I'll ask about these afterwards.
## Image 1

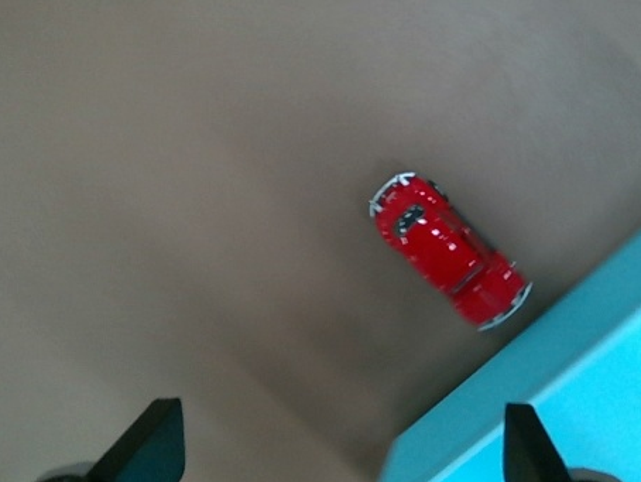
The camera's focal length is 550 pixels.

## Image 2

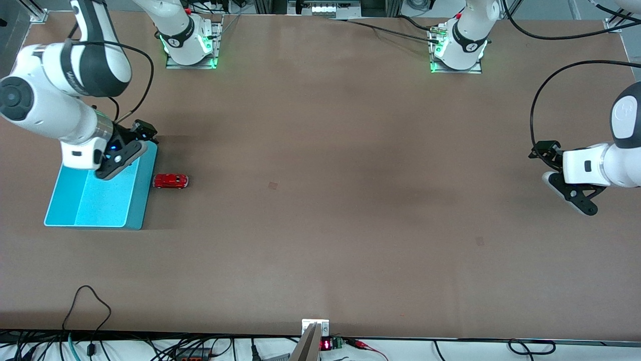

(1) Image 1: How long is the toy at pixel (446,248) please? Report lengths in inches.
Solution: 4.4 inches
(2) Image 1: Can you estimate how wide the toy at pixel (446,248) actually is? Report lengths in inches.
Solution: 1.7 inches
